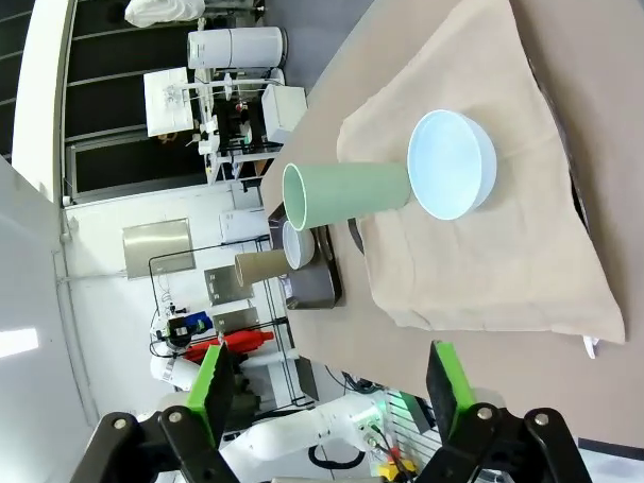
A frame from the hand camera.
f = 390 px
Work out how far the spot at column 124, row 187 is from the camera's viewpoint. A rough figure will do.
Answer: The estimated depth of the spot at column 124, row 187 from the camera is 4.6 m.
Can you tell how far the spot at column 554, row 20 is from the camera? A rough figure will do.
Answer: From where the picture was taken, the spot at column 554, row 20 is about 0.3 m away.
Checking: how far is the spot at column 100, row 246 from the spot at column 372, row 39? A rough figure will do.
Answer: Measured point to point, the spot at column 100, row 246 and the spot at column 372, row 39 are 4.7 m apart.
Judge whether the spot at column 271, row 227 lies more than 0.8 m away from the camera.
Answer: Yes
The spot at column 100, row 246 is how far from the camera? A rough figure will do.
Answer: Looking through the camera, the spot at column 100, row 246 is about 4.2 m away.
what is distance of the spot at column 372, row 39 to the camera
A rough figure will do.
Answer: The distance between the camera and the spot at column 372, row 39 comes out to 0.5 m.
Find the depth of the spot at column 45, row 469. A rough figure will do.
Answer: The range from the camera to the spot at column 45, row 469 is 2.1 m.
